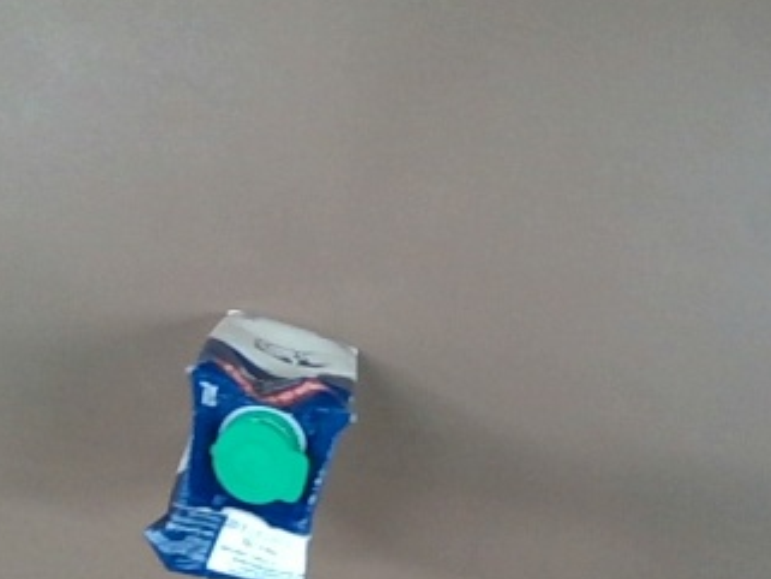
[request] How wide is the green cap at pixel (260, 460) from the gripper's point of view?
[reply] approx. 3.5 centimeters
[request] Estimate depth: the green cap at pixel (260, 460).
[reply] approx. 33.1 centimeters
